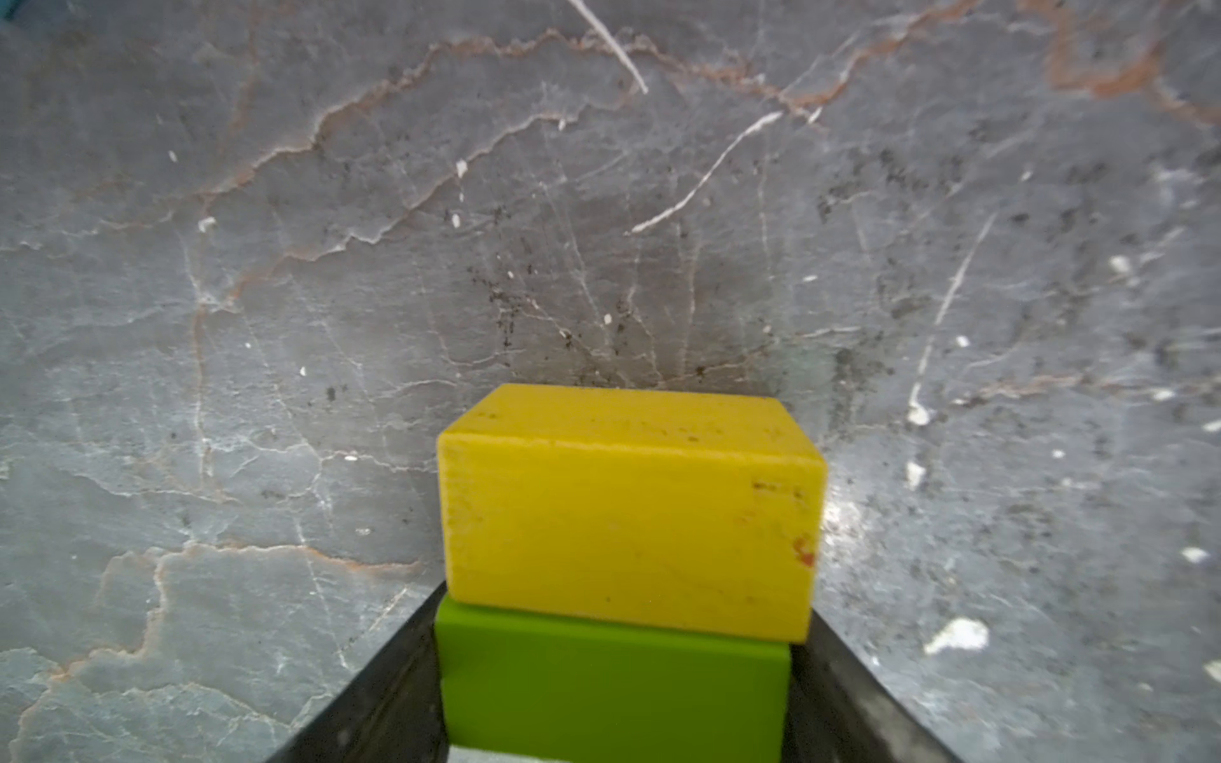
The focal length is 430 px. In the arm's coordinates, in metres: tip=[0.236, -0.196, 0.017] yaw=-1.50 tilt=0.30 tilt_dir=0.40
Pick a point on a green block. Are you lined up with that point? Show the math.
Green block: pixel (553, 687)
Spot straight below the gripper: (609, 605)
Gap right in the picture ≈ -0.007 m
Gap up in the picture ≈ 0.004 m
Picture right, in the arm's axes = (cos(yaw), sin(yaw)) = (cos(-1.50), sin(-1.50)) = (0.071, -0.997)
Picture up, in the arm's axes = (-sin(yaw), cos(yaw)) = (0.997, 0.071)
Move = gap right * picture right + gap up * picture up = -0.007 * (0.071, -0.997) + 0.004 * (0.997, 0.071) = (0.003, 0.007) m
Target = tip + move = (0.236, -0.196) + (0.003, 0.007) = (0.239, -0.189) m
Distance to move = sqrt(0.003^2 + 0.007^2) = 0.008 m
Lined up (within 0.02 m)? 0.008 < 0.02, so yes
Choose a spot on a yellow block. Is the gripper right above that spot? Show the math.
Yellow block: pixel (629, 504)
Spot straight below the gripper: (609, 605)
Gap right in the picture ≈ 0.006 m
Gap up in the picture ≈ 0.036 m
Picture right, in the arm's axes = (cos(yaw), sin(yaw)) = (cos(-1.50), sin(-1.50)) = (0.071, -0.997)
Picture up, in the arm's axes = (-sin(yaw), cos(yaw)) = (0.997, 0.071)
Move = gap right * picture right + gap up * picture up = 0.006 * (0.071, -0.997) + 0.036 * (0.997, 0.071) = (0.036, -0.003) m
Target = tip + move = (0.236, -0.196) + (0.036, -0.003) = (0.272, -0.199) m
Distance to move = sqrt(0.036^2 + (-0.003)^2) = 0.036 m
Lined up (within 0.02 m)? 0.036 >= 0.02, so no
